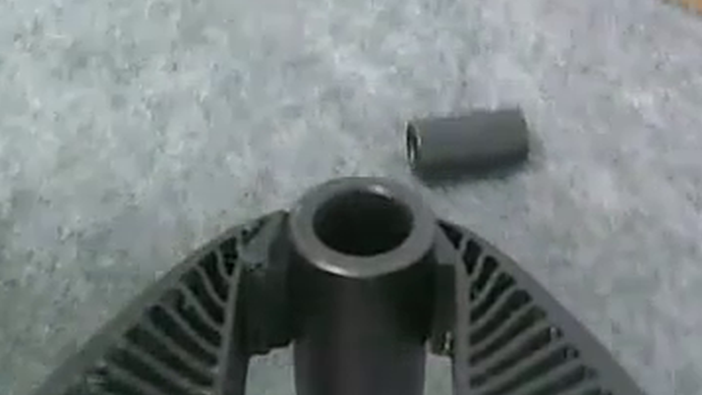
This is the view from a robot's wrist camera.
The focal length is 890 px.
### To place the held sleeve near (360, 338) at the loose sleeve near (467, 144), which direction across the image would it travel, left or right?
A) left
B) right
B) right

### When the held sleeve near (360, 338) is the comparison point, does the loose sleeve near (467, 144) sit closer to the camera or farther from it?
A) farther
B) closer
A) farther

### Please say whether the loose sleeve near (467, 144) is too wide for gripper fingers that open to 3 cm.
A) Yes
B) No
B) No

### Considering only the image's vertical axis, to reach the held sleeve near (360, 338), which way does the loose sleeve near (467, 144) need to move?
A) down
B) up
A) down

